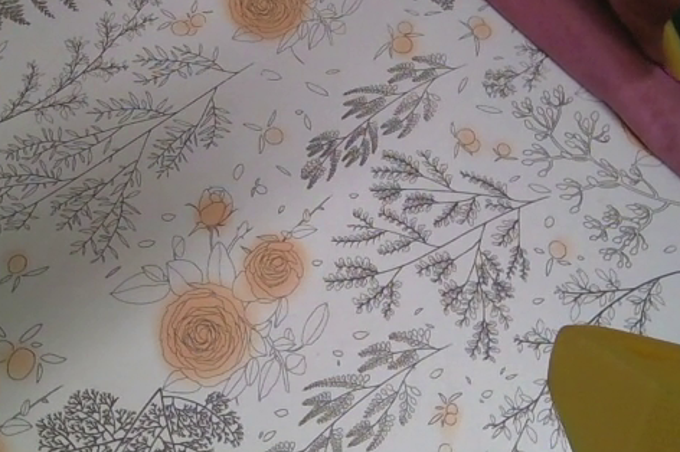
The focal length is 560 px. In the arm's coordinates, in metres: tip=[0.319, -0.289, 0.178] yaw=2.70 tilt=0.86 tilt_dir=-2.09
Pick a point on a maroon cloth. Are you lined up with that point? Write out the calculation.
Maroon cloth: pixel (566, 19)
Where the gripper would land if it went straight down: (236, 376)
Error right in the picture ≈ 0.184 m
Error up in the picture ≈ 0.184 m
Picture right, in the arm's axes = (cos(yaw), sin(yaw)) = (cos(2.70), sin(2.70)) = (-0.904, 0.427)
Picture up, in the arm's axes = (-sin(yaw), cos(yaw)) = (-0.427, -0.904)
Move = error right · picture right + error up · picture up = 0.184 · (-0.904, 0.427) + 0.184 · (-0.427, -0.904) = (-0.245, -0.088) m
Goal = tip + move = (0.319, -0.289) + (-0.245, -0.088) = (0.074, -0.377) m
Length of the move = √((-0.245)² + (-0.088)²) = 0.260 m
Lined up (within 0.02 m)? 0.260 ≥ 0.02, so no
